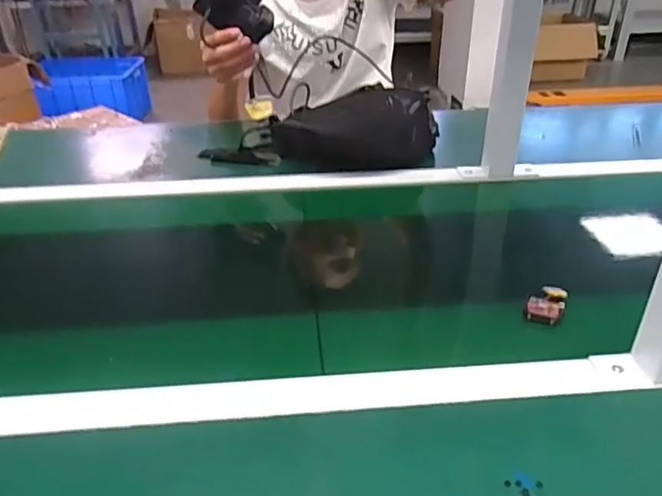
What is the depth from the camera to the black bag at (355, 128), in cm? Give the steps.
Edges: (271, 131), (438, 126)
Physical size across the view ≈ 27.5 cm
Size in pixels = √((438 - 271)² + (131 - 126)²) = 167 px
Focal length ≈ 570 px
Distance = focal length × physical size / size in pixels = 570 × 27.5 / 167 = 93.9 cm
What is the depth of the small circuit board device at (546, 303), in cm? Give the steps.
Edges: (526, 301), (565, 309)
Physical size across the view ≈ 4.1 cm
Size in pixels = √((565 - 526)² + (309 - 301)²) = 40 px
Distance = focal length × physical size / size in pixels = 570 × 4.1 / 40 = 58.4 cm
